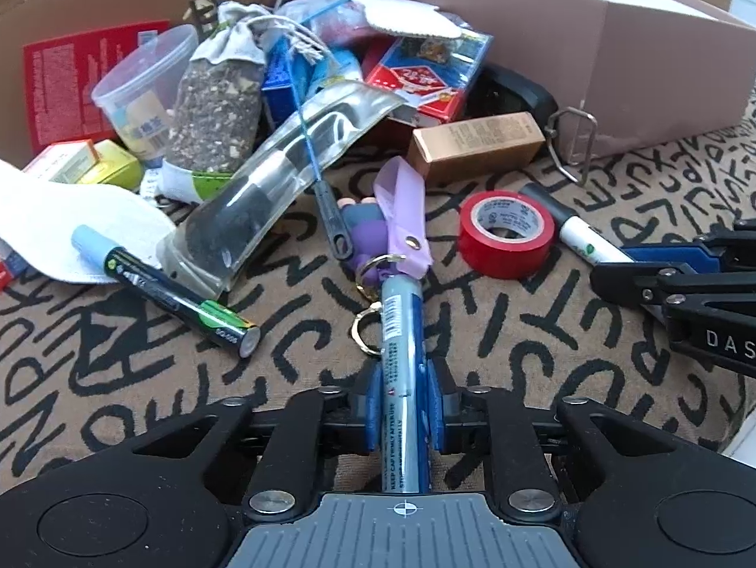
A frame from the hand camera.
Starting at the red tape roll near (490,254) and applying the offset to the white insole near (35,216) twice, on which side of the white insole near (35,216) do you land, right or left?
left
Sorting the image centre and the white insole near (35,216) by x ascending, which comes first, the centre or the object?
the object
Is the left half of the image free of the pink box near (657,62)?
yes
